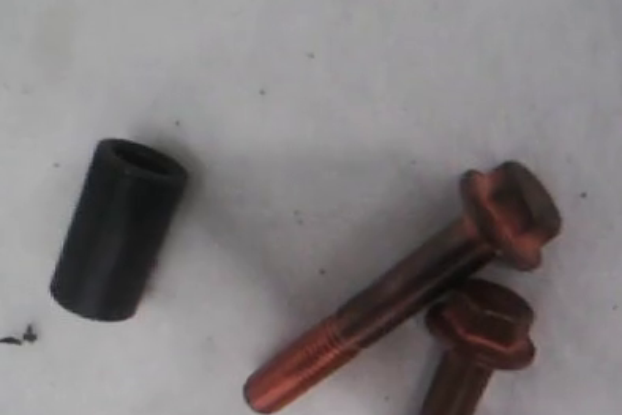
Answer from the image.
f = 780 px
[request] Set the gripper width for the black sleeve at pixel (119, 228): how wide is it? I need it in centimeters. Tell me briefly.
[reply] The black sleeve at pixel (119, 228) is approximately 1.7 centimeters in width.
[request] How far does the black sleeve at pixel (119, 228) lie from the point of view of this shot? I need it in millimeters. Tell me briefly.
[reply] The distance from the camera to the black sleeve at pixel (119, 228) is 150 millimeters.
